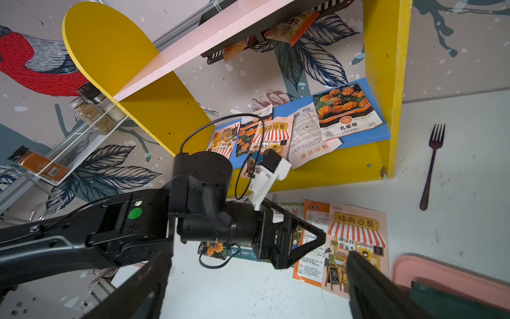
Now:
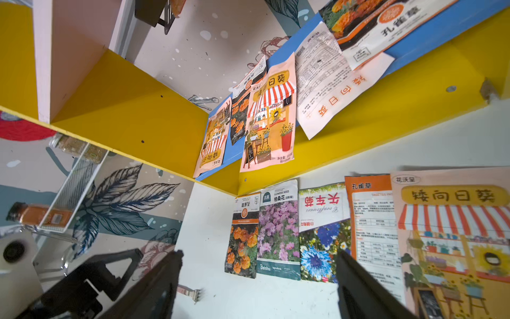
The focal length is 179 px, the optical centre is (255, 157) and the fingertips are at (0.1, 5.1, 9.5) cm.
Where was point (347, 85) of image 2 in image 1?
[318, 147]
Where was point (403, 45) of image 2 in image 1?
[346, 138]
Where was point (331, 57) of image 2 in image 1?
[313, 127]
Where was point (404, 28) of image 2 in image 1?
[349, 130]
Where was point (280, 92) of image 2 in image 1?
[280, 135]
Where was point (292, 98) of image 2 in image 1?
[286, 142]
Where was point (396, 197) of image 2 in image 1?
[330, 217]
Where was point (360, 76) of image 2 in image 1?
[325, 145]
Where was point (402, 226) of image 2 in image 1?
[329, 233]
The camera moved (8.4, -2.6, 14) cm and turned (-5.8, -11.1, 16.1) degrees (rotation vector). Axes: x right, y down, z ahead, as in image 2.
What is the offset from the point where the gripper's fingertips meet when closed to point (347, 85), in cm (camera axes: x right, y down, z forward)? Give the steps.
Match in image 1: (318, 147)
Lens distortion: small, but non-square pixels can throw off triangulation
Depth by eye: about 21.1 cm
Right of the camera: about 10.8 cm
Down from the camera: about -7.9 cm
Offset = (right, down, depth) - fingertips = (10.8, -7.9, 21.1) - (0.1, 5.1, 9.5) = (10.7, -13.0, 11.6) cm
Between the fingers? no
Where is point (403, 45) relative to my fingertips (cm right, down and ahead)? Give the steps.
Match in image 1: (346, 138)
Lens distortion: small, but non-square pixels can throw off triangulation
Depth by eye: about 18.1 cm
Right of the camera: about 15.0 cm
Down from the camera: about -10.6 cm
Offset = (right, down, depth) - fingertips = (15.0, -10.6, 18.1) - (0.1, 5.1, 9.5) = (14.9, -15.7, 8.6) cm
Between the fingers? no
